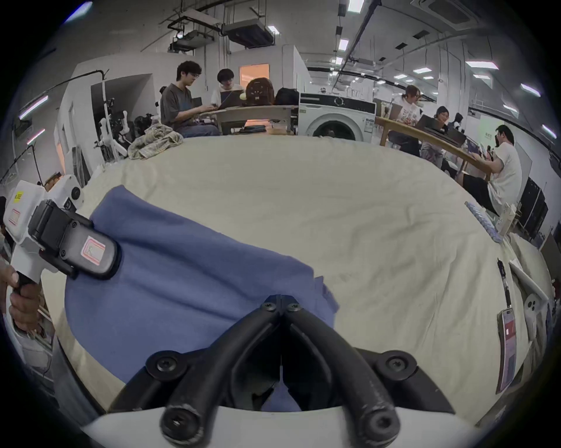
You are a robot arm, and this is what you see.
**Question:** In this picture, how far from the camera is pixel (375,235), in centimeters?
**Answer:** It's roughly 22.5 centimeters from the lens.

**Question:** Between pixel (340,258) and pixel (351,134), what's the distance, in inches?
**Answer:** Close to 49.5 inches.

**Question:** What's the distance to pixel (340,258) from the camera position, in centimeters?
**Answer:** Close to 19.6 centimeters.

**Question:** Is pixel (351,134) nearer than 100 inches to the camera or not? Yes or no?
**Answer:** Yes

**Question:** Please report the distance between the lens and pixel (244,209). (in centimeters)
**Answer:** I'd say 27.1 centimeters.

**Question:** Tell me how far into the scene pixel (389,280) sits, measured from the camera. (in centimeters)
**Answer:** Close to 16.8 centimeters.

